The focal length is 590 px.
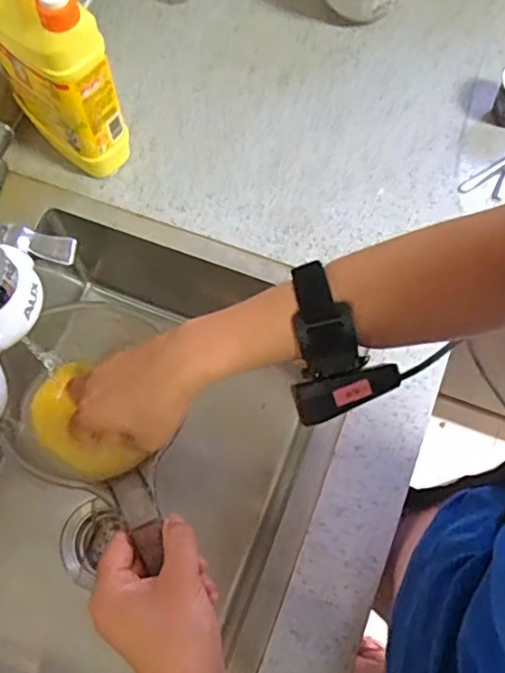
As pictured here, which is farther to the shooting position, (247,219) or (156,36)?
(156,36)

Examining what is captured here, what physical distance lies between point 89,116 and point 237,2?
0.292m

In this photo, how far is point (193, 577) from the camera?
381 mm

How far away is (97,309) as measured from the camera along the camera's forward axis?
504 mm

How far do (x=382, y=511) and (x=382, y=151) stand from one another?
0.388 metres

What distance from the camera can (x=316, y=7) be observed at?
724 mm

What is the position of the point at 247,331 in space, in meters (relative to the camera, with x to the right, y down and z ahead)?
(-0.004, -0.002, 0.377)

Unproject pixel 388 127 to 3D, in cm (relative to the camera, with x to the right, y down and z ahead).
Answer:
(15.0, -23.1, 68.4)

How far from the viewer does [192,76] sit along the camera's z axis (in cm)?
70.2

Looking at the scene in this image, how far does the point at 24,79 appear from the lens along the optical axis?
55.5 centimetres

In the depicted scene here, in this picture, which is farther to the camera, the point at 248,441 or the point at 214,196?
the point at 248,441

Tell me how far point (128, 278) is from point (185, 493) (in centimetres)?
27.8

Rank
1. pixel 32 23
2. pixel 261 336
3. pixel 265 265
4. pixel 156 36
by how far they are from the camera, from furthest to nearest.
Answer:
pixel 156 36 → pixel 265 265 → pixel 32 23 → pixel 261 336

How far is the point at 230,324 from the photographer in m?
0.380

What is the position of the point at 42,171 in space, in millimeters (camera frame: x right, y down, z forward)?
(-235, -183, 653)

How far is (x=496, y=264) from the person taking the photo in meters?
0.333

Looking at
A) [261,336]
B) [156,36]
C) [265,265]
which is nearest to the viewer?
[261,336]

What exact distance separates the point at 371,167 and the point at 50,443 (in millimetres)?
447

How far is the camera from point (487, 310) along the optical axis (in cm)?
34.6

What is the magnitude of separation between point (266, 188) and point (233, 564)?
44.4 cm

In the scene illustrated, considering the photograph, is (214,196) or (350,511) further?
(214,196)

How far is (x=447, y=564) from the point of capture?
16.33 inches

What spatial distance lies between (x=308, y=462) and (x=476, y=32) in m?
0.535
